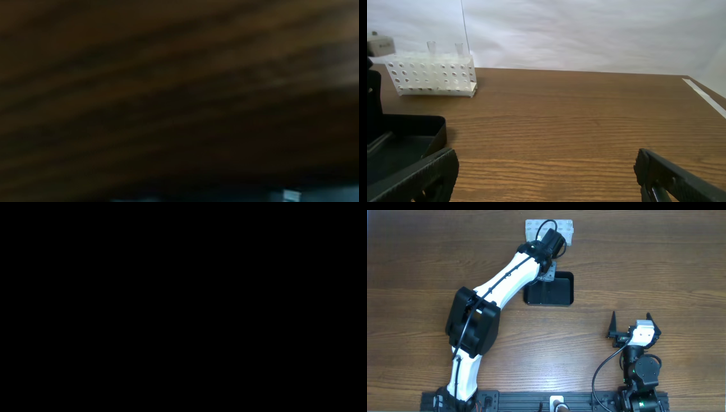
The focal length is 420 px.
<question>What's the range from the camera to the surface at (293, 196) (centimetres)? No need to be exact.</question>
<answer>15cm</answer>
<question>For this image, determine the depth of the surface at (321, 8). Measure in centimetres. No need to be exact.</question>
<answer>14cm</answer>
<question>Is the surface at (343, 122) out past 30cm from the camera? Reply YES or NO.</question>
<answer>NO</answer>
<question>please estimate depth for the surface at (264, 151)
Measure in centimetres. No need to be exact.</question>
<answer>15cm</answer>
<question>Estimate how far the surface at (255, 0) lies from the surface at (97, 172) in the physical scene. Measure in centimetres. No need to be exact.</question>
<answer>9cm</answer>
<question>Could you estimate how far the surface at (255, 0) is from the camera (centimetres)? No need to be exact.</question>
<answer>15cm</answer>
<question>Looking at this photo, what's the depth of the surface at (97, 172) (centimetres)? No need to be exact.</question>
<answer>16cm</answer>
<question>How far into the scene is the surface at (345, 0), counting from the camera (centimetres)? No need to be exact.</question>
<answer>14cm</answer>
